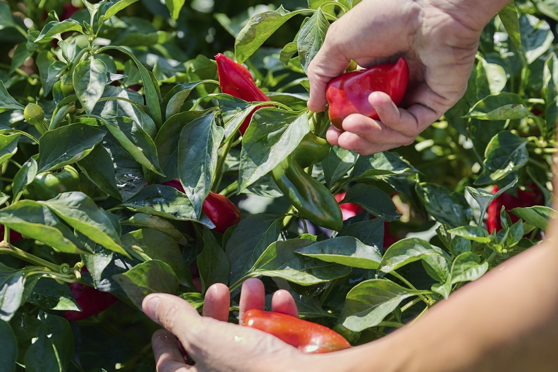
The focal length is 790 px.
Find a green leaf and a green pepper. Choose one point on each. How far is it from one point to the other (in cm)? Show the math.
Green leaf: at (198, 158), depth ≈ 75.1 cm
Green pepper: at (307, 186), depth ≈ 78.2 cm
Difference in the image plane ≈ 10.9 cm
Depth difference = 78.2 − 75.1 = 3.1 cm
Distance = √(difference in the image plane² + depth difference²) = √(10.9² + 3.1²) = 11.3 cm
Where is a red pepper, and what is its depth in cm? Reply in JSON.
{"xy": [297, 331], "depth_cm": 71.2}
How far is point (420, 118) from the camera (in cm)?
79.7
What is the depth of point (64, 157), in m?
0.731
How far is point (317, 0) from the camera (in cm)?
87.4
